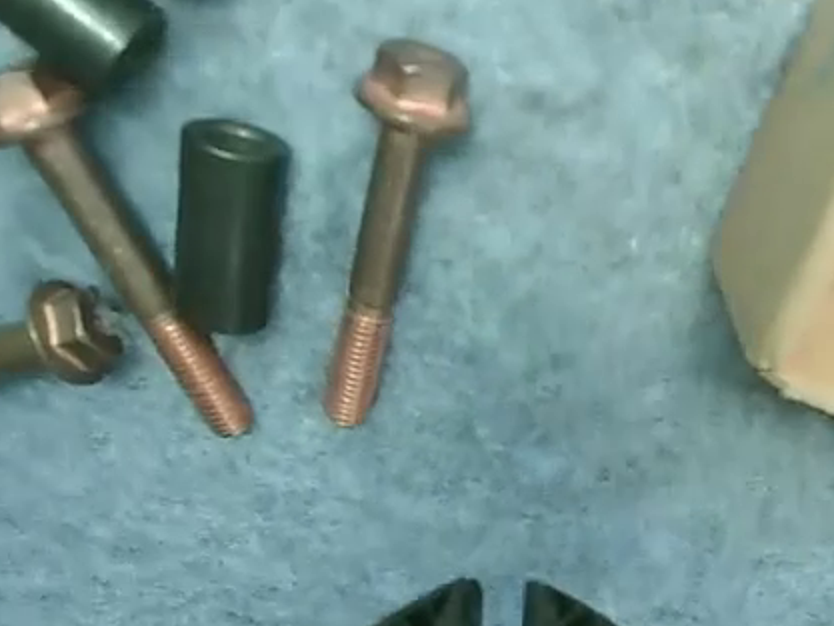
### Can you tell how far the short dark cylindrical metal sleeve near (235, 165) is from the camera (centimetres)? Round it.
roughly 15cm

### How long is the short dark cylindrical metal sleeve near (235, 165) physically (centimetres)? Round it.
roughly 4cm

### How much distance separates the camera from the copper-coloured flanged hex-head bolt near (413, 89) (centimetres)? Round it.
roughly 14cm

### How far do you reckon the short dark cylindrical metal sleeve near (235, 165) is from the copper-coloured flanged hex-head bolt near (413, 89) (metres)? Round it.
roughly 0.03m

